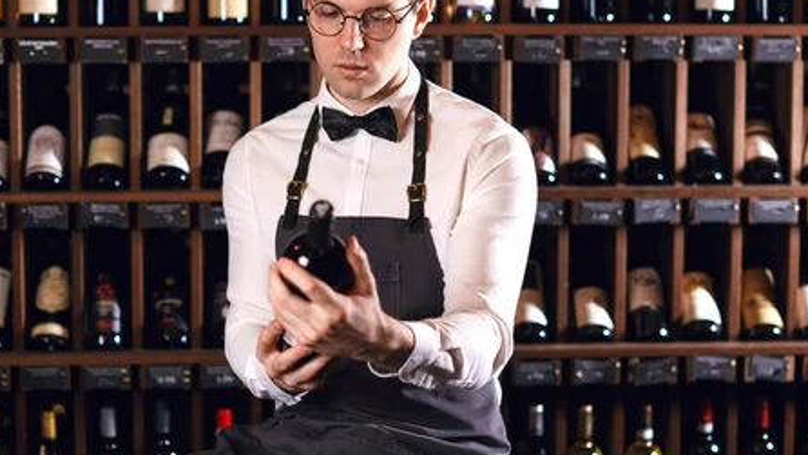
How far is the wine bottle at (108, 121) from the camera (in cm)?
303.3
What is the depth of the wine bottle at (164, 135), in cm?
305.3
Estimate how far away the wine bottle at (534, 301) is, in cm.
304.3
